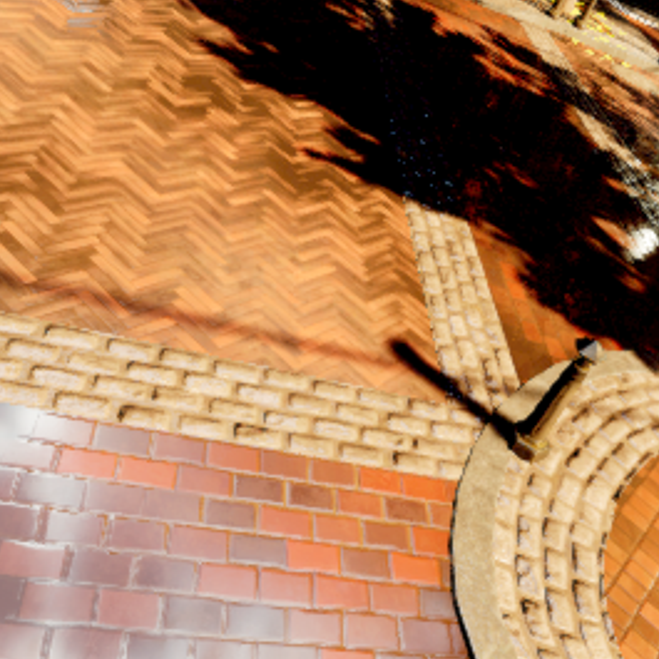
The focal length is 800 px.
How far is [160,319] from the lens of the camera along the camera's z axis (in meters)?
4.69

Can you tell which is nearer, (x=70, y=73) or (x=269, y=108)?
(x=70, y=73)

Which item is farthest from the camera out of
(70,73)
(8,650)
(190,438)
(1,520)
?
(70,73)

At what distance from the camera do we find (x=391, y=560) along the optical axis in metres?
3.91

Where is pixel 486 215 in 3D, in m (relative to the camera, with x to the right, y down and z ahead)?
(1.47, -1.06, 7.17)

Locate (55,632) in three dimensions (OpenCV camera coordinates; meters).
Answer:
(-0.99, 1.13, 3.20)

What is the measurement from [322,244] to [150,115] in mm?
1779

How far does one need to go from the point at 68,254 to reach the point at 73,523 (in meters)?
1.85

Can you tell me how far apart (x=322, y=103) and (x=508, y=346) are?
342cm

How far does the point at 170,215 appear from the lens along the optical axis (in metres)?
5.50

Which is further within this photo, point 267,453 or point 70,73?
point 70,73

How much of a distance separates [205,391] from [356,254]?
1.98 meters

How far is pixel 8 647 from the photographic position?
122 inches

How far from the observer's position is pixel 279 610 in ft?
11.6

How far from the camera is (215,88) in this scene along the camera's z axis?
7.19 m

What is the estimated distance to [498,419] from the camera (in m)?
4.93

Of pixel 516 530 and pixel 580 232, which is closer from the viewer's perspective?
pixel 516 530

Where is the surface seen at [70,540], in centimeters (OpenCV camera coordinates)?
(-103, 86, 350)

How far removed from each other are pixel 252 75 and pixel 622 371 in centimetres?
442

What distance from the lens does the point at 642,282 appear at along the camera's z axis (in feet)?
23.9

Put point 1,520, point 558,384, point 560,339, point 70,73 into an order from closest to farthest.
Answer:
point 1,520 < point 558,384 < point 560,339 < point 70,73

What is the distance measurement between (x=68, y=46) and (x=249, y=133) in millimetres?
1597

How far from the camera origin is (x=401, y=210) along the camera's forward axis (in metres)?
6.69
